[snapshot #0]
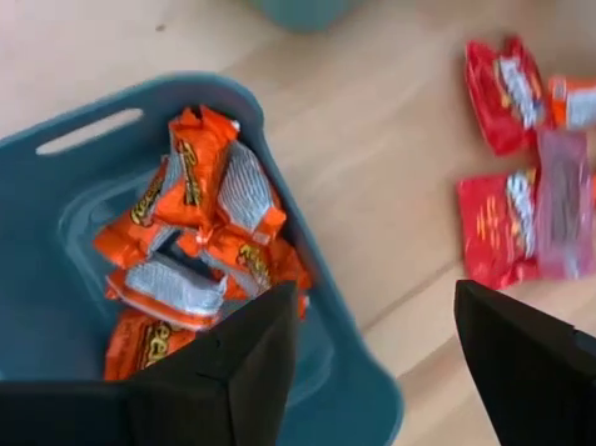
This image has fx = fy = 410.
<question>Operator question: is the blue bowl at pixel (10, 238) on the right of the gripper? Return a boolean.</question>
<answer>False</answer>
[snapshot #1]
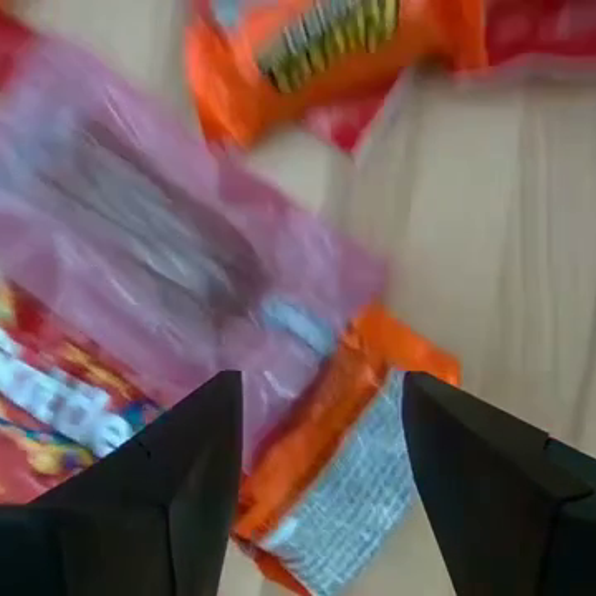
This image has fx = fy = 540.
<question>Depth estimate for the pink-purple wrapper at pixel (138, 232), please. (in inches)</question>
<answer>5.4 in</answer>
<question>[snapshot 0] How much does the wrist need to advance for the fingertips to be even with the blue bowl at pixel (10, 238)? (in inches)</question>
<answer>3.3 in</answer>
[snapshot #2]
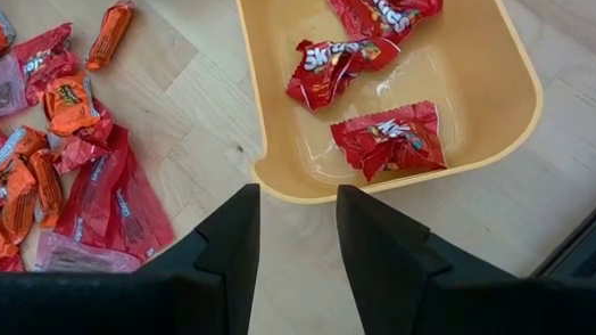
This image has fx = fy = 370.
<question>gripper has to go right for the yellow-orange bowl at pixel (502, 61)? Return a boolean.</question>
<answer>True</answer>
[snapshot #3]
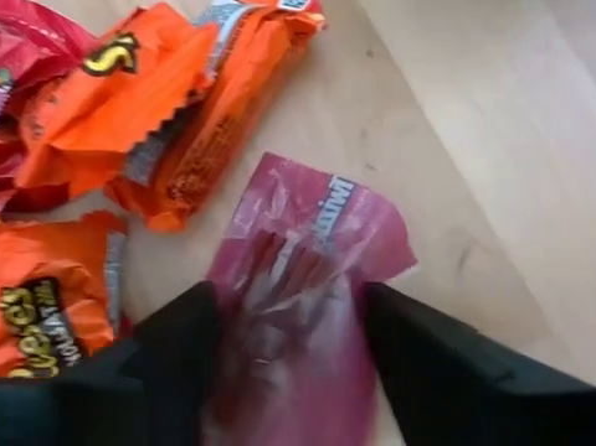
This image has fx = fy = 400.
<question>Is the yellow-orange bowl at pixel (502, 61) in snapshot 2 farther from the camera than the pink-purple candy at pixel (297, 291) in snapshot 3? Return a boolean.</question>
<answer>True</answer>
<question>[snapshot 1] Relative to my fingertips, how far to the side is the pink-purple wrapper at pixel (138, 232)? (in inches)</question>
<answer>Left: 1.9 in</answer>
